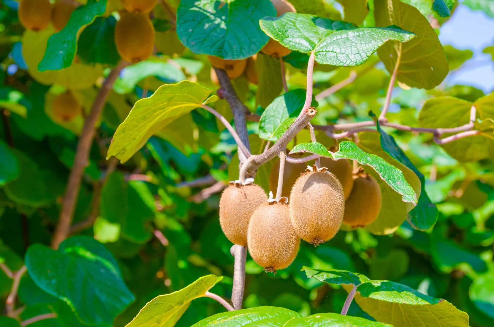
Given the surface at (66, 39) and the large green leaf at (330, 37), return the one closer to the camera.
The large green leaf at (330, 37).
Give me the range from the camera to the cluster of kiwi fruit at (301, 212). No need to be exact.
23 inches.
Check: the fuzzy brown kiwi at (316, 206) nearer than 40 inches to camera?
Yes.
